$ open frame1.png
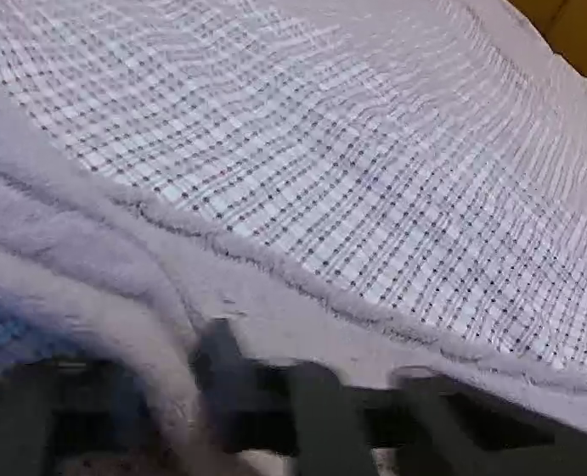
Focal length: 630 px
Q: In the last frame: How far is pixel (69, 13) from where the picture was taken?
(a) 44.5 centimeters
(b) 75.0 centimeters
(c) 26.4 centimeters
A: (c)
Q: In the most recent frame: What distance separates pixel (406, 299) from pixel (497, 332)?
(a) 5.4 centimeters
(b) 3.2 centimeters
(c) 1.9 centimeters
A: (a)
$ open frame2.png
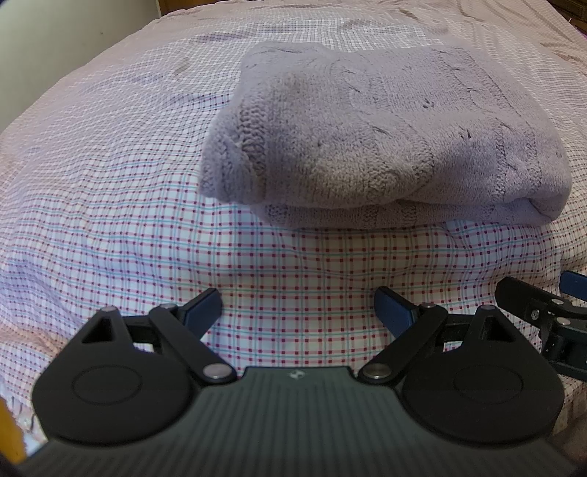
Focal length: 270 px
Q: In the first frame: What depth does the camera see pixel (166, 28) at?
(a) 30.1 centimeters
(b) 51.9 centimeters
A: (a)
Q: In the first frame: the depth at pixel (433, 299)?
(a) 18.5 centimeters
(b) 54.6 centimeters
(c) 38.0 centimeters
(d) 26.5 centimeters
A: (d)
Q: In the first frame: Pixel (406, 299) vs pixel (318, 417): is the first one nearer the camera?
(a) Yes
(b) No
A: (b)
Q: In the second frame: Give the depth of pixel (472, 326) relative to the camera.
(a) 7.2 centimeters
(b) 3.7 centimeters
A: (a)
